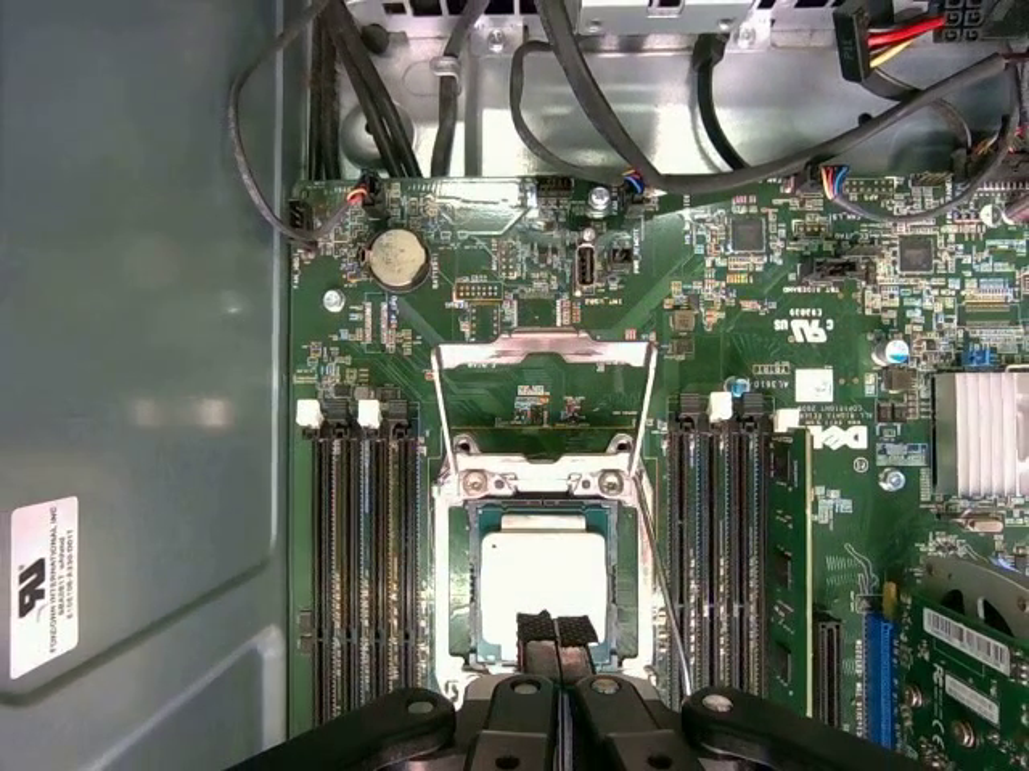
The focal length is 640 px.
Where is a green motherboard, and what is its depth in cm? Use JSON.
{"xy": [745, 349], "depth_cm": 22.1}
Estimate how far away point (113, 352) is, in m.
0.137
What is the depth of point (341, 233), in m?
0.227
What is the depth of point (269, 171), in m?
0.216
